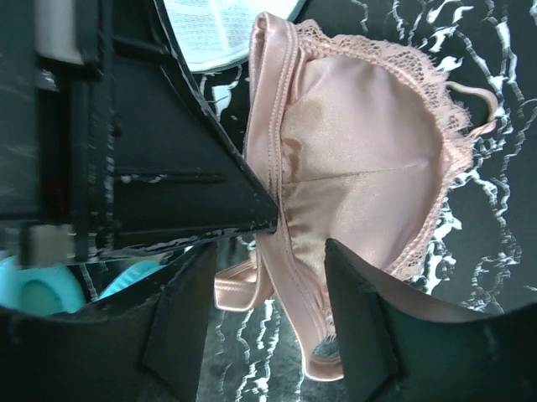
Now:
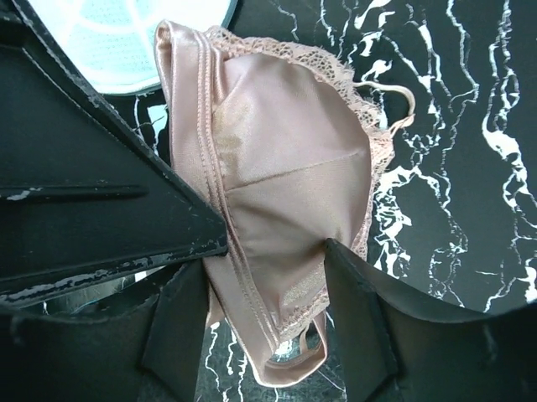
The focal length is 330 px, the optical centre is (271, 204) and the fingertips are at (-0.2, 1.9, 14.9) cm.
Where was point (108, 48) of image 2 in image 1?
[184, 27]
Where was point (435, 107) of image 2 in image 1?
[503, 110]
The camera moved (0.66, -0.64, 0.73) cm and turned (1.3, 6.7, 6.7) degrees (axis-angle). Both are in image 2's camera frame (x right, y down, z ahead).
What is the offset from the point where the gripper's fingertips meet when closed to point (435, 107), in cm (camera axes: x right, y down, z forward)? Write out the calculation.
Match in image 1: (503, 110)
Lens distortion: small
Corrected for the turn = (503, 110) rotated by (-1.3, -6.7, -6.7) degrees = (437, 102)
Shift in y = 102 - 107 = -5 px, too small to triangulate
Depth ~ 23.1 cm
Right of the camera ~ 11.6 cm
Down from the camera ~ -6.9 cm
Offset = (right, down, depth) - fingertips = (11.6, -6.9, 23.1) - (-0.2, 1.9, 14.9) = (11.8, -8.8, 8.2) cm
Between the fingers? no
